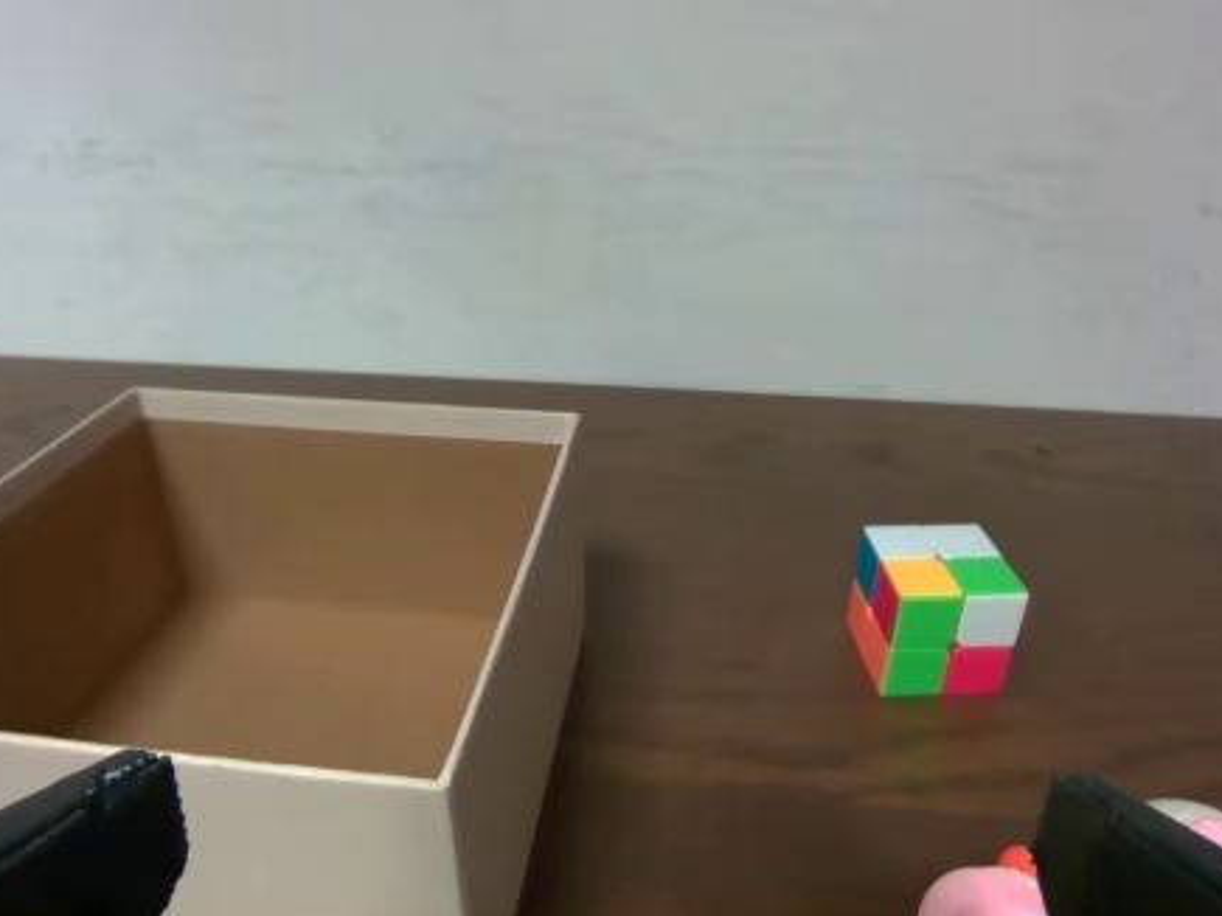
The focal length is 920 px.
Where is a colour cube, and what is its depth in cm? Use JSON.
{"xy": [936, 605], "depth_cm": 33.3}
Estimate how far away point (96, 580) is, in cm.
34.4
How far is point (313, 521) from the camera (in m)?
0.38
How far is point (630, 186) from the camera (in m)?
0.54
